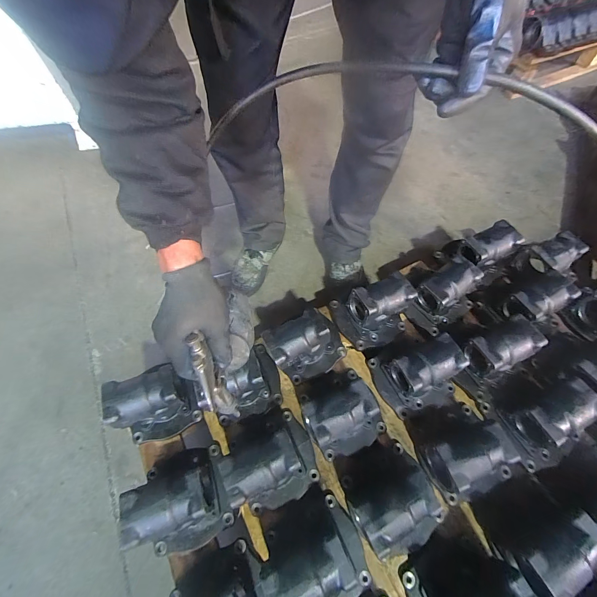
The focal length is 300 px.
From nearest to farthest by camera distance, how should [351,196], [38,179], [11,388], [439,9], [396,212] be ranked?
[439,9], [351,196], [11,388], [396,212], [38,179]

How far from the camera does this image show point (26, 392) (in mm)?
762

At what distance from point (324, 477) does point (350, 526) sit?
85mm

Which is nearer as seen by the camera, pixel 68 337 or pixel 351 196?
pixel 351 196

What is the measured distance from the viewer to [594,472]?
1.736ft

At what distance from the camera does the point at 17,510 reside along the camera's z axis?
64.0 centimetres

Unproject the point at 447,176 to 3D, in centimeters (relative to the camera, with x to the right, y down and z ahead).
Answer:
(55.7, -45.7, 111.1)

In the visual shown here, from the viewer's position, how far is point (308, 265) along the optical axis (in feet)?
2.964

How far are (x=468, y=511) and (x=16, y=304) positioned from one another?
125.8 cm

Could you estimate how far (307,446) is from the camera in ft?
1.876

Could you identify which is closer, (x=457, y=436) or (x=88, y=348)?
(x=457, y=436)

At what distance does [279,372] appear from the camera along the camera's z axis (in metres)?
0.650

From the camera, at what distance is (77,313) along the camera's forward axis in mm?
855

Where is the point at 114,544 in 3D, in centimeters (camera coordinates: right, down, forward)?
(-38.0, 50.6, 61.2)

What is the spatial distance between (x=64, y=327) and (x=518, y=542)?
111.1cm

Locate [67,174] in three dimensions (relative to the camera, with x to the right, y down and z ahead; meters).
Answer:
(-0.877, -0.471, 1.126)

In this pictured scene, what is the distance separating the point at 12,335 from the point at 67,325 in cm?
15.3

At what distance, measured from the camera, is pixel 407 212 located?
1020 millimetres

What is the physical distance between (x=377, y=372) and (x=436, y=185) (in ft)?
2.633

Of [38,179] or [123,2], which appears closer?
[123,2]

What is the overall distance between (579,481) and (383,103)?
28.97 inches

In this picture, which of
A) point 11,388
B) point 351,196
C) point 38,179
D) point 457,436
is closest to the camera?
point 457,436

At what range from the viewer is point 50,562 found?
594 millimetres
